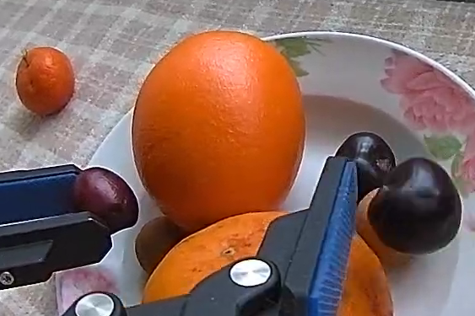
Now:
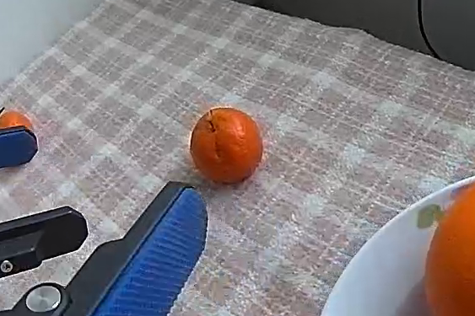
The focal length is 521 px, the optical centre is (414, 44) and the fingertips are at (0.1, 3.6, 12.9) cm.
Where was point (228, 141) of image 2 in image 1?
[38, 72]
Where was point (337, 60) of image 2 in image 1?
out of view
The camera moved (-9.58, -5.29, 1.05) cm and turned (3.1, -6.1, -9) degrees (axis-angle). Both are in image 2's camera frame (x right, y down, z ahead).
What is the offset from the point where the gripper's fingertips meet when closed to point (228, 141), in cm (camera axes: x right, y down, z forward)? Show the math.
Same point in image 1: (38, 72)
Lens distortion: too large to triangulate
Estimated depth ≈ 25.6 cm
Right of the camera ≈ -9.7 cm
Down from the camera ≈ 5.0 cm
Offset = (right, down, depth) − fingertips = (-9.7, 5.0, 25.6) − (0.1, 3.6, 12.9) = (-9.8, 1.4, 12.7) cm
Between the fingers? no
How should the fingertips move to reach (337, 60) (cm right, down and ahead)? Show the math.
Same point in image 1: out of view, so can't triangulate
Estimated depth ≈ 33.5 cm
Right of the camera = (x − centre x) × depth / focal length = (337 − 414) × 33.5 / 521 = -5.0 cm
Down from the camera = (y − centre y) × depth / focal length = (60 − 44) × 33.5 / 521 = 1.0 cm
Offset = (right, down, depth) − fingertips = (-5.0, 1.0, 33.5) − (0.1, 3.6, 12.9) = (-5.1, -2.6, 20.6) cm
Between the fingers? no
